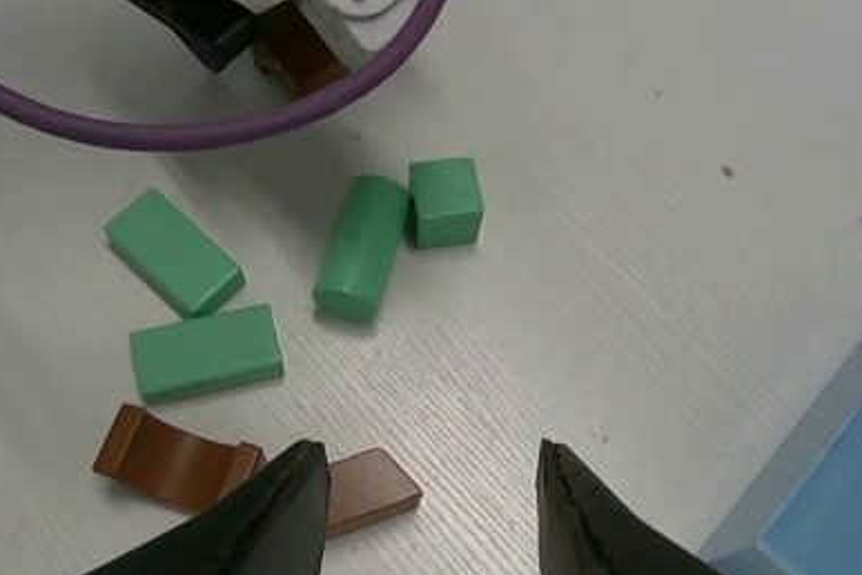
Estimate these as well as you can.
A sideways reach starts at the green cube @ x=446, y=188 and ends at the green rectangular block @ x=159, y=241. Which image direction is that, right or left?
left
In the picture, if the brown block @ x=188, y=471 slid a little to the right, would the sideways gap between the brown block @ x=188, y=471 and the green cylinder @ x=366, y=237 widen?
no
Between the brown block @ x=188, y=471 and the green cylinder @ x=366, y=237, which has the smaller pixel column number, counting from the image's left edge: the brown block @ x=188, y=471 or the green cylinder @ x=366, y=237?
the brown block
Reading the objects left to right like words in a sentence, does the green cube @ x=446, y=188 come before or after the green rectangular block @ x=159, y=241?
after
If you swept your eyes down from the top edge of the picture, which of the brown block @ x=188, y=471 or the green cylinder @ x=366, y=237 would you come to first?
the green cylinder
